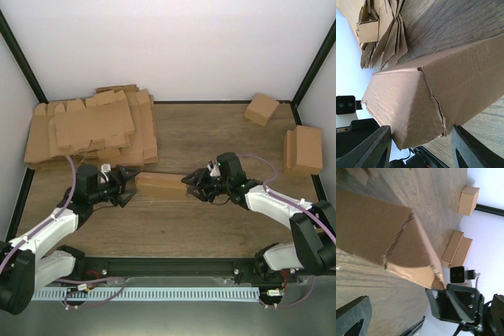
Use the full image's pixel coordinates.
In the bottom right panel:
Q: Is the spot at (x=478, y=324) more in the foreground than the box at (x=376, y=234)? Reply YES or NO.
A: NO
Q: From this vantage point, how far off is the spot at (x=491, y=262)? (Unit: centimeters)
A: 74.2
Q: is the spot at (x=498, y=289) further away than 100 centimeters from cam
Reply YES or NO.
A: NO
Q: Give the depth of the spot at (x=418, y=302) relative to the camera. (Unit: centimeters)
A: 56.5
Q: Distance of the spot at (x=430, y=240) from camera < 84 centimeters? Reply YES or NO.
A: YES
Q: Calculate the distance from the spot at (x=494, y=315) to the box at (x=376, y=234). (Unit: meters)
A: 0.104
